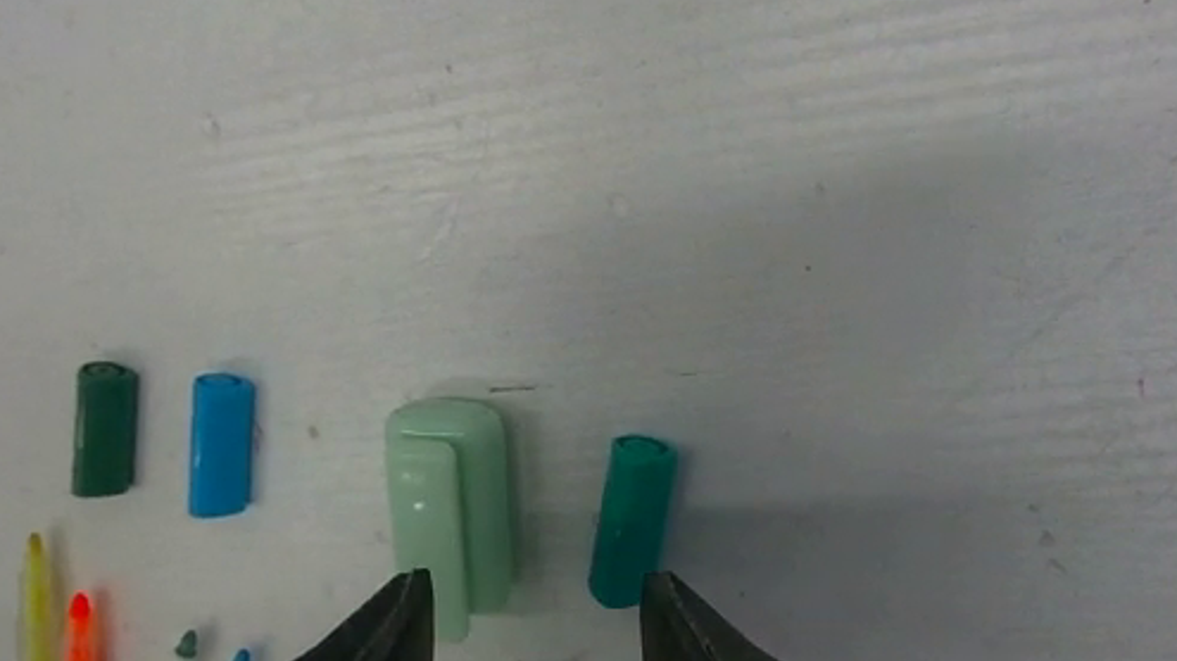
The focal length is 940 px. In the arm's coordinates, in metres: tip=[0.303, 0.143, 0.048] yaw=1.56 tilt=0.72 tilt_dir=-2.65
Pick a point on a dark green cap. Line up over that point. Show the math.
Dark green cap: at (105, 383)
Where the gripper would land: (596, 492)
Gap right in the image ≈ -0.114 m
Gap up in the image ≈ 0.012 m
Image right, in the arm's axes = (cos(yaw), sin(yaw)) = (cos(1.56), sin(1.56)) = (0.011, 1.000)
Image up, in the arm's axes = (-sin(yaw), cos(yaw)) = (-1.000, 0.011)
Move = gap right * image right + gap up * image up = -0.114 * (0.011, 1.000) + 0.012 * (-1.000, 0.011) = (-0.013, -0.114) m
New position = tip + move = (0.303, 0.143) + (-0.013, -0.114) = (0.290, 0.029) m
Distance to move = sqrt((-0.013)^2 + (-0.114)^2) = 0.115 m
Already lined up (within 0.02 m)? 0.115 >= 0.02, so no
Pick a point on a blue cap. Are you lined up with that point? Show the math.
Blue cap: at (222, 395)
Where the gripper would land: (596, 492)
Gap right in the image ≈ -0.082 m
Gap up in the image ≈ 0.012 m
Image right, in the arm's axes = (cos(yaw), sin(yaw)) = (cos(1.56), sin(1.56)) = (0.011, 1.000)
Image up, in the arm's axes = (-sin(yaw), cos(yaw)) = (-1.000, 0.011)
Move = gap right * image right + gap up * image up = -0.082 * (0.011, 1.000) + 0.012 * (-1.000, 0.011) = (-0.013, -0.082) m
New position = tip + move = (0.303, 0.143) + (-0.013, -0.082) = (0.290, 0.061) m
Distance to move = sqrt((-0.013)^2 + (-0.082)^2) = 0.083 m
Lined up (within 0.02 m)? 0.083 >= 0.02, so no
